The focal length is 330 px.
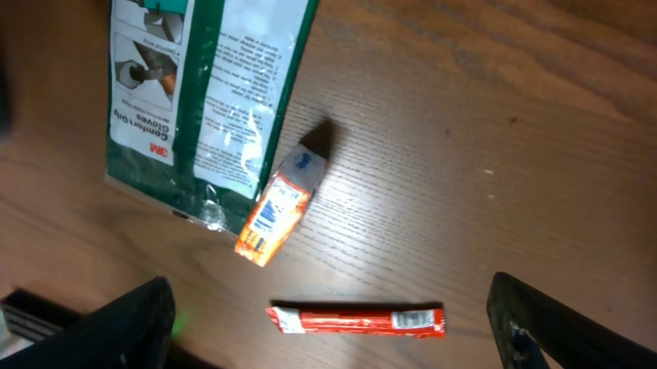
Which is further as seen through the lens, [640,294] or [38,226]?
[38,226]

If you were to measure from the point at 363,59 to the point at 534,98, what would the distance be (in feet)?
0.337

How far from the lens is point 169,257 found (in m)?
0.326

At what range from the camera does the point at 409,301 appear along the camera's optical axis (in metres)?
0.275

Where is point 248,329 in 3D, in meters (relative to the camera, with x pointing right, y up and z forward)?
(-0.078, -0.150, 0.340)

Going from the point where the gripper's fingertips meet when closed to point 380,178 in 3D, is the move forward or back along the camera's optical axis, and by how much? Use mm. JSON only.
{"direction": "forward", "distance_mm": 142}

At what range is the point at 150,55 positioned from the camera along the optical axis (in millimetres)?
226

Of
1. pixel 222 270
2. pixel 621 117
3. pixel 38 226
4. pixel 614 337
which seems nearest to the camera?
pixel 614 337

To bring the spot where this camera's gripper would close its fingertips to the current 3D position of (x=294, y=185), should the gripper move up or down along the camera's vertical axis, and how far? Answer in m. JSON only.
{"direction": "up", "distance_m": 0.034}

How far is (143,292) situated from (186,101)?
0.183m

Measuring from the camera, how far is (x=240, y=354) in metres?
0.360

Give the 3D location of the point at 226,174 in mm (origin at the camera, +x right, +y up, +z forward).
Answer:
(-76, 6, 256)

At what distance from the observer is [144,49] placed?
0.740ft

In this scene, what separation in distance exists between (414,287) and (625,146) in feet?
0.545

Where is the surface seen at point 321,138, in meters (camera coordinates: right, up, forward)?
(-0.002, 0.031, 0.235)

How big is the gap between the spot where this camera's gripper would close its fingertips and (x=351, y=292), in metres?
0.202

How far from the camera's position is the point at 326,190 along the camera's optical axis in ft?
0.824

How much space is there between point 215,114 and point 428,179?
0.156 m

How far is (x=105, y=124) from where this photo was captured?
0.279 metres

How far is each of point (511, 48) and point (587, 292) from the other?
7.07 inches

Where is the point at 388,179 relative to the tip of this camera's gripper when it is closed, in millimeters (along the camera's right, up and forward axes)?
(45, 37, 141)

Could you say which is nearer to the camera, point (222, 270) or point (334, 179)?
point (334, 179)

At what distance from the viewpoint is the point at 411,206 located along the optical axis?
0.240 meters

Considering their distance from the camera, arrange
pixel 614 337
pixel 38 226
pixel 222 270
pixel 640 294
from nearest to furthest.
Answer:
pixel 614 337, pixel 640 294, pixel 222 270, pixel 38 226

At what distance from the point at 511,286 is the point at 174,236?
0.974 feet

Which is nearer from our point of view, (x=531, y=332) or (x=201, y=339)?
(x=531, y=332)

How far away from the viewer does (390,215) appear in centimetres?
24.7
